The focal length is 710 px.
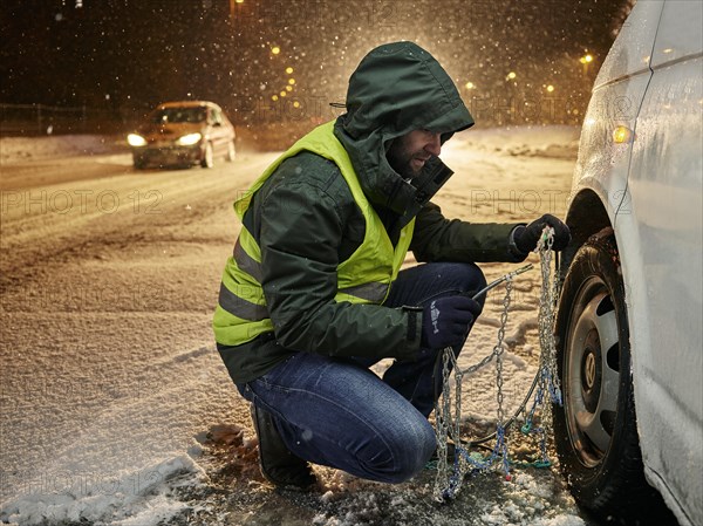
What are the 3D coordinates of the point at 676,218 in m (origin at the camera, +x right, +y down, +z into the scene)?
(0.68, -0.09, 1.50)

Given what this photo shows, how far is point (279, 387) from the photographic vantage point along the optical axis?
2230mm

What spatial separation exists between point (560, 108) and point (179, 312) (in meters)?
22.2

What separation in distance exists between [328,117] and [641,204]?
1430cm

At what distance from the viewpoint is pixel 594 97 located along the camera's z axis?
2.42m

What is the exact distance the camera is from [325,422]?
2.15 meters

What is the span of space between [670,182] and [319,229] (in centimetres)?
92

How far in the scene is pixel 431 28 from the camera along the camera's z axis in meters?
11.9

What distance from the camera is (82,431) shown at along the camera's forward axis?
2859 mm

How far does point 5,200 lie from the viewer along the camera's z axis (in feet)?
32.3

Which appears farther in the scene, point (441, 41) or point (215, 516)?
point (441, 41)

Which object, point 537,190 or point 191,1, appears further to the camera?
point 191,1

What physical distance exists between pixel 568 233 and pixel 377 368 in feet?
4.35

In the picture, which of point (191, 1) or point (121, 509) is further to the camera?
point (191, 1)

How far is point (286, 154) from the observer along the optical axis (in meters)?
2.16

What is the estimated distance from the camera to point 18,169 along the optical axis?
15.4 m

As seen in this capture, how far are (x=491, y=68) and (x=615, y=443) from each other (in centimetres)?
2380

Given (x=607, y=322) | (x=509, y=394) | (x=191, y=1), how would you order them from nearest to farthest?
1. (x=607, y=322)
2. (x=509, y=394)
3. (x=191, y=1)

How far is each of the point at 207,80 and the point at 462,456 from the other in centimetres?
4621

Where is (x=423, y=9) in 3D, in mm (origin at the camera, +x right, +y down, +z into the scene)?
(1014, -3563, 10055)

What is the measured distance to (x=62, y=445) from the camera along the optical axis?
8.99 feet

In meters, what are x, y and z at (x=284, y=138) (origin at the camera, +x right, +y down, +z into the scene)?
(-2.13, -3.93, 22.59)

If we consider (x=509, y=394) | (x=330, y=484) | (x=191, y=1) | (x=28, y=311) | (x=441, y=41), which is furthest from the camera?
(x=191, y=1)
